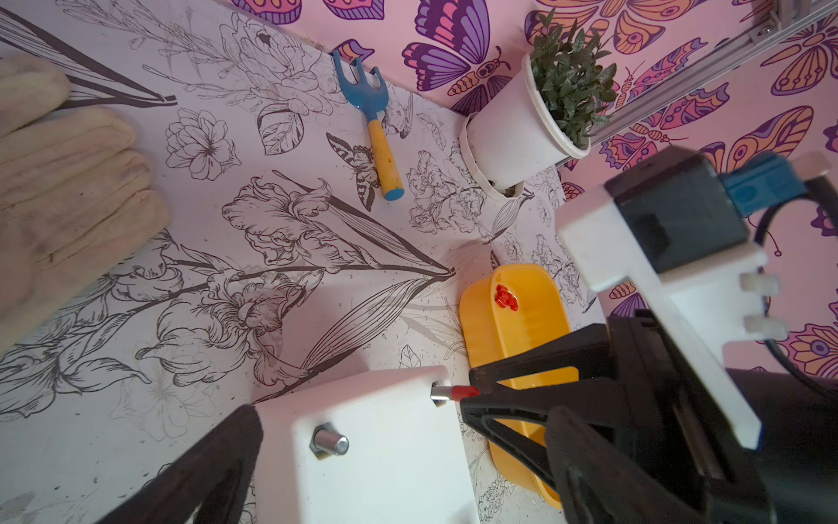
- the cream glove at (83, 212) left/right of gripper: Left.
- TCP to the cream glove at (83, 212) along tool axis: 0.120 m.
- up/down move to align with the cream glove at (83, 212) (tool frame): Up by 0.027 m.
